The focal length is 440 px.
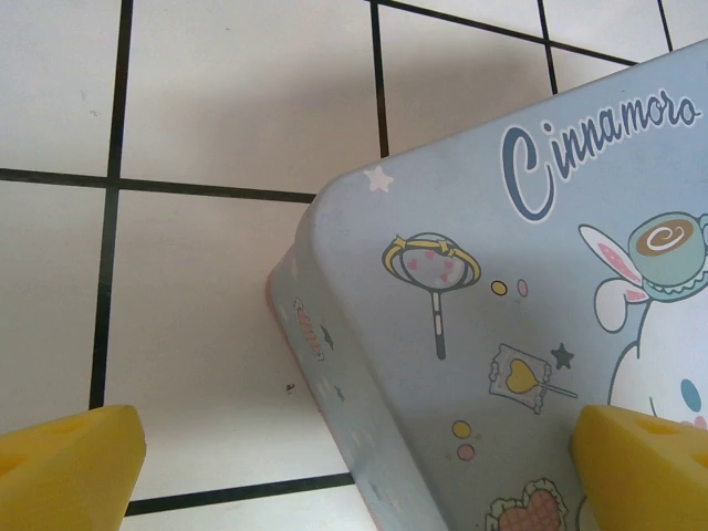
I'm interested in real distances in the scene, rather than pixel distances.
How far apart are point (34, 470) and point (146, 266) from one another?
0.085m

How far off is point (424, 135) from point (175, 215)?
108 mm

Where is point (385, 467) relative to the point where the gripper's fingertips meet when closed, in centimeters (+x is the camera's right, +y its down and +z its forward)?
(0.6, 1.2, 0.6)

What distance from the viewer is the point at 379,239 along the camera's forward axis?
8.6 cm

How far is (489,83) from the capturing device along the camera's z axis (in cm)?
21.0

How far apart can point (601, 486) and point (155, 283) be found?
0.431ft

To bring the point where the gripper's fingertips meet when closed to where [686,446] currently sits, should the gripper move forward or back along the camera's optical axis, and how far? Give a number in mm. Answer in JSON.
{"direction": "back", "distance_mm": 22}

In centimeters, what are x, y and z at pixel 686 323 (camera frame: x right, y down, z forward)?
(8.4, 1.4, 10.9)

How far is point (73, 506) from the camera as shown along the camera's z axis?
7.3 centimetres

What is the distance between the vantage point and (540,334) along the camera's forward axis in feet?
0.306

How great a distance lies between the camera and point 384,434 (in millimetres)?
89

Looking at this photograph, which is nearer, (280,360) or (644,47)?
(280,360)

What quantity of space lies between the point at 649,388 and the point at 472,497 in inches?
2.07

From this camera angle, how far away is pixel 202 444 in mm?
136

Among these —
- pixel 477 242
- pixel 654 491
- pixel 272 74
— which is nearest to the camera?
pixel 654 491

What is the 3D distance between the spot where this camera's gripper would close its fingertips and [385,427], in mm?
10

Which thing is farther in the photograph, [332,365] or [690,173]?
[690,173]

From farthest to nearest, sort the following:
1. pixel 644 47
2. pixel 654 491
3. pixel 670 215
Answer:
1. pixel 644 47
2. pixel 670 215
3. pixel 654 491

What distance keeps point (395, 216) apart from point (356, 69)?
123 millimetres

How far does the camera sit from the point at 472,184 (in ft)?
0.326

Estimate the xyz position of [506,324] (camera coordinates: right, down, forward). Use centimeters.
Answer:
(3.2, 1.2, 9.1)

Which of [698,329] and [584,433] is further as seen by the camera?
[698,329]

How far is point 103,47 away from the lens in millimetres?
153

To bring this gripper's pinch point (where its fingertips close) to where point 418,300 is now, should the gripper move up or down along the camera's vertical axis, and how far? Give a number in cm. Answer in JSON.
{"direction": "up", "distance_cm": 2.8}

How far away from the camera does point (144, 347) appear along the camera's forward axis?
13.6 centimetres

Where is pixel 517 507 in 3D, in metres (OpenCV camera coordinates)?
(0.031, 0.045, 0.082)

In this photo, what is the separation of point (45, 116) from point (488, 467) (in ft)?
0.539
